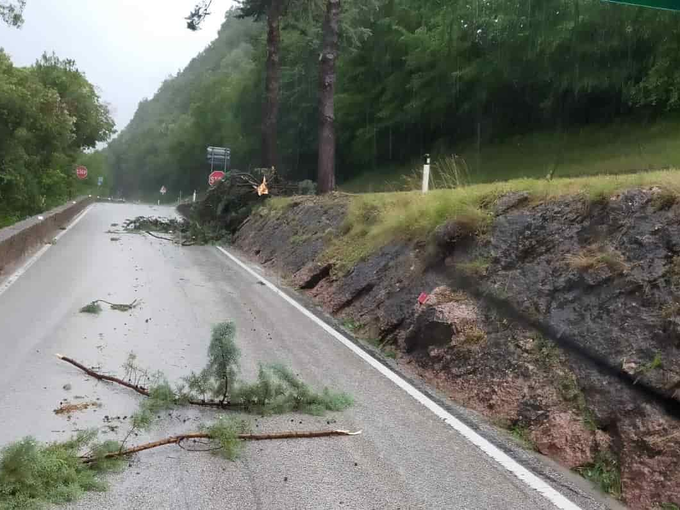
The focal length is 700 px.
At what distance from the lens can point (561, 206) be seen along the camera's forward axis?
27.4 ft

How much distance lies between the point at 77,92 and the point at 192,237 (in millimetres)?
33724

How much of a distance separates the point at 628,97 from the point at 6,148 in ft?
91.4

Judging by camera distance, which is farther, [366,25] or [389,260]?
[366,25]

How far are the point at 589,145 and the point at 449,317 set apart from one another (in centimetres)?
1457

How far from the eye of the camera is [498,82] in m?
27.9

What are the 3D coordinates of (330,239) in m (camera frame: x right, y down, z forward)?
(-0.21, -0.35, 15.32)

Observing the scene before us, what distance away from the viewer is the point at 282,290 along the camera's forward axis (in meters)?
13.6

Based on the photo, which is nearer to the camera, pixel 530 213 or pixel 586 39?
pixel 530 213

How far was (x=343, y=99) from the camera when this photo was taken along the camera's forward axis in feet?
130

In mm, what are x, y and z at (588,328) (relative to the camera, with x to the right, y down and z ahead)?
(2303, 680, 6486)

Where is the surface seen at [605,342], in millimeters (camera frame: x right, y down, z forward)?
(2348, 774, 6197)

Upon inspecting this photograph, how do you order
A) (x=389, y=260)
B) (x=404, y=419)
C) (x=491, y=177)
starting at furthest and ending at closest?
(x=491, y=177), (x=389, y=260), (x=404, y=419)

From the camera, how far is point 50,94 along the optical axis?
116 feet

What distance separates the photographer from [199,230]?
24185 millimetres

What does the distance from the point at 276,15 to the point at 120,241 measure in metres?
11.5

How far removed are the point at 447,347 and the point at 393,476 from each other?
318cm

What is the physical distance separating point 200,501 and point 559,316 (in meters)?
4.13

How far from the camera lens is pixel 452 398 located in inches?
275

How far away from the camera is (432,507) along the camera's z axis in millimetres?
4456

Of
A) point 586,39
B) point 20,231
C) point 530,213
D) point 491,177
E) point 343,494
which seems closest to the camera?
point 343,494

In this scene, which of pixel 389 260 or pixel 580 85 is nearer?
pixel 389 260

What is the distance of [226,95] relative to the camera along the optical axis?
73991 mm
